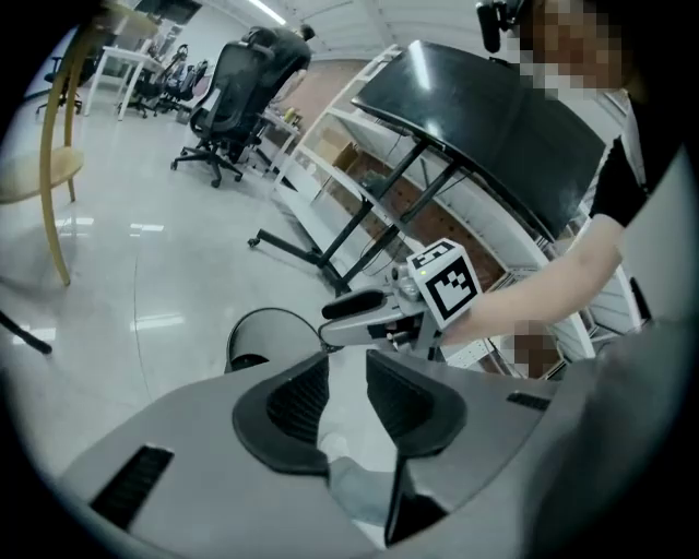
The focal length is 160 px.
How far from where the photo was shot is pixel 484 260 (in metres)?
1.119

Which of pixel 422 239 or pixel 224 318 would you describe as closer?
pixel 224 318

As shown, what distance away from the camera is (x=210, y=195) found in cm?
86.9

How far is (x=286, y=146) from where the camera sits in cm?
212.9

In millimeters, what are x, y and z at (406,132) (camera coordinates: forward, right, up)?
(723, 338, 808)

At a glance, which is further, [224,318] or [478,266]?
[478,266]

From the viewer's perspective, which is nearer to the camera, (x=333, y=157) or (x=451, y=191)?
(x=451, y=191)

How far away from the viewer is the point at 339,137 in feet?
3.633

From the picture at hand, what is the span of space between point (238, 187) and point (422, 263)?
1.665 meters

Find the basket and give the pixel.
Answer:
[261, 333]

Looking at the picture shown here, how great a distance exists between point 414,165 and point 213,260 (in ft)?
4.654

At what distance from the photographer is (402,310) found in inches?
6.52

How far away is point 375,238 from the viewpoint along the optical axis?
5.298 ft

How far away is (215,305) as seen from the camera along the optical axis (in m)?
0.513

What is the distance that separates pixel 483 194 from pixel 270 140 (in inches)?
143.80

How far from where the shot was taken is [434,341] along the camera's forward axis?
6.56 inches

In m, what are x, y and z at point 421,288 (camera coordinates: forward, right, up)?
(0.148, 0.070, -0.012)

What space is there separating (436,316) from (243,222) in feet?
3.862
